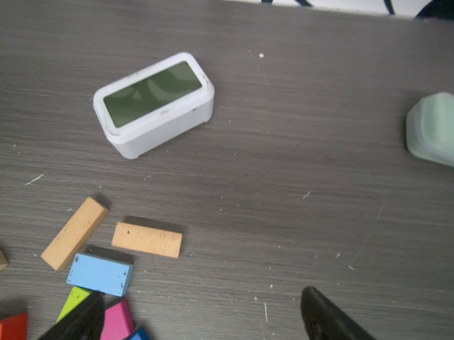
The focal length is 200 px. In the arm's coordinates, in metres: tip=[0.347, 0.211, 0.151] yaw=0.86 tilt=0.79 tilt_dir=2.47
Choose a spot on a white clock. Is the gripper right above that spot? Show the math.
White clock: pixel (158, 102)
Spot straight below the gripper: (210, 269)
Offset right in the image ≈ -0.055 m
Offset up in the image ≈ 0.169 m
Image right, in the arm's axes = (cos(yaw), sin(yaw)) = (cos(0.86), sin(0.86)) = (0.652, 0.758)
Image up, in the arm's axes = (-sin(yaw), cos(yaw)) = (-0.758, 0.652)
Move = offset right × image right + offset up × image up = -0.055 × (0.652, 0.758) + 0.169 × (-0.758, 0.652) = (-0.164, 0.068) m
New position = tip + move = (0.347, 0.211) + (-0.164, 0.068) = (0.183, 0.279) m
Distance to move = √((-0.164)² + 0.068²) = 0.178 m
Lined up (within 0.02 m)? 0.178 ≥ 0.02, so no
